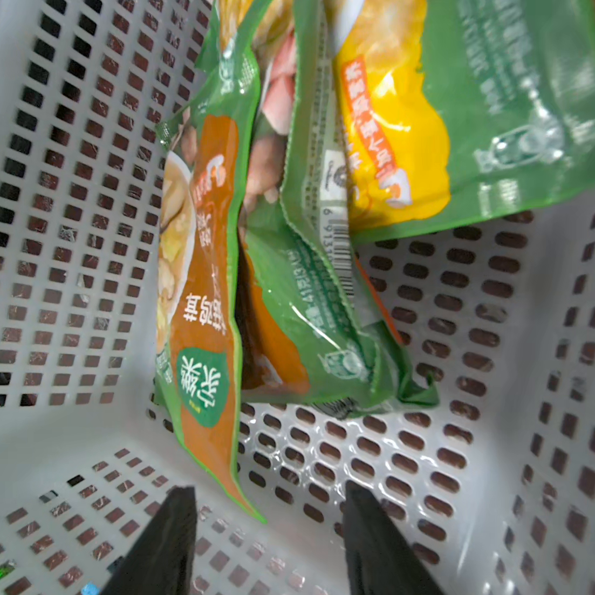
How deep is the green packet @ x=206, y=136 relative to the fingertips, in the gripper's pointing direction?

Only counting the approach direction, the green packet @ x=206, y=136 is forward of the fingertip plane by 71 mm.

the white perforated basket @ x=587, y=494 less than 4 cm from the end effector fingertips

No.

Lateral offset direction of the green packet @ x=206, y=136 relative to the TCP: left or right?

Relative to the gripper, the green packet @ x=206, y=136 is on the left.

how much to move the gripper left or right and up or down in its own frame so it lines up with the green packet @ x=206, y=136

To center the green packet @ x=206, y=136 on the tool axis, the gripper moves 22 mm left and 79 mm up.

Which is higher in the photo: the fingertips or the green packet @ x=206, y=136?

In the photo, the green packet @ x=206, y=136 appears higher than the fingertips.

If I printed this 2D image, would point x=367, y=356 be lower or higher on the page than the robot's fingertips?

In the 2D image, point x=367, y=356 appears higher than the robot's fingertips.

